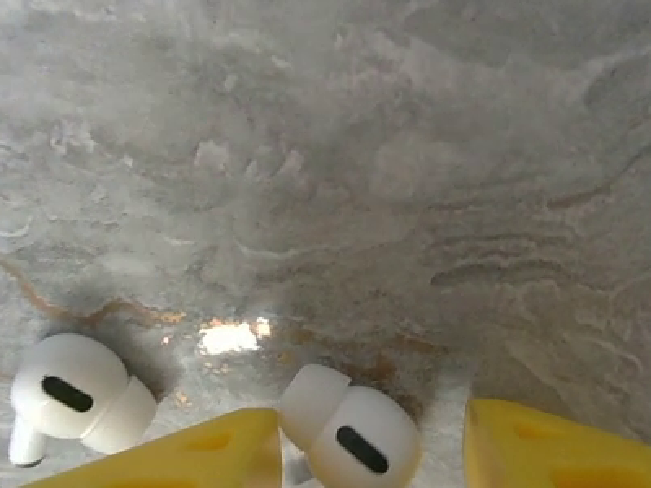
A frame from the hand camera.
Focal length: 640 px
Q1. Would you say pixel (643, 283) sits under 3.4cm away from the camera? True or false?
A1. false

Q2. Pixel (327, 72) is how far from the camera?
A2. 7.9cm

Q3. Does pixel (266, 427) lie beyond 4cm of the camera? True or false?
A3. true

Q4. distance camera pixel (104, 469)
A4. 7.6cm

Q5. Measure the straight-line distance from pixel (15, 423) to pixel (643, 283).
A5. 10.3cm

Q6. Tell me how far into the scene pixel (20, 103) sits, measured from the camera.
A6. 9.5cm

